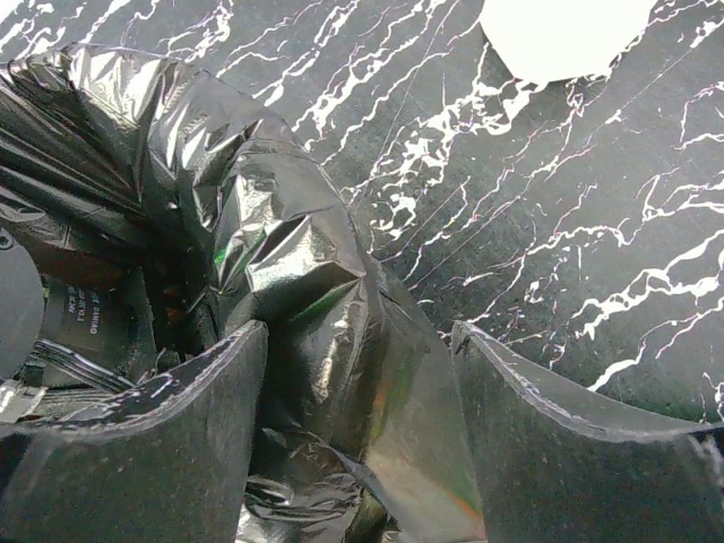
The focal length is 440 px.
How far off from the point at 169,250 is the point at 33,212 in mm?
58

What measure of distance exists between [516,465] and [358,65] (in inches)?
17.10

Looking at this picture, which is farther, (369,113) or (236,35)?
(236,35)

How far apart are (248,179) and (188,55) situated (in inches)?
16.83

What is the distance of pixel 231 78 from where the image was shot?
1.541ft

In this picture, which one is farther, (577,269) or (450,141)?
(450,141)

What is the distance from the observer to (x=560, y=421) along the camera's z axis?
69 mm

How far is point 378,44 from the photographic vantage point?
1.442 feet

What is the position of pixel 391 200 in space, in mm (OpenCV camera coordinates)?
(24, -71, 418)

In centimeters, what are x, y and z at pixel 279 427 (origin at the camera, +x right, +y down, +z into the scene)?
(-2.7, 4.8, 14.0)

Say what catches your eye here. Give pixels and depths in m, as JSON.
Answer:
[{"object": "black trash bag", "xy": [307, 284], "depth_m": 0.140}]

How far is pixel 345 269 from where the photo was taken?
0.140 metres

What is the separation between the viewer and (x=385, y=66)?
0.435 metres

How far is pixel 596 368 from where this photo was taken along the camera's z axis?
14.39 inches

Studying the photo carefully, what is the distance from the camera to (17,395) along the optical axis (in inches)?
6.45

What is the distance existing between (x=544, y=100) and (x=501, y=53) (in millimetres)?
59

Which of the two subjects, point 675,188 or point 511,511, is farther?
point 675,188

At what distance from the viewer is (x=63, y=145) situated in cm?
18.3
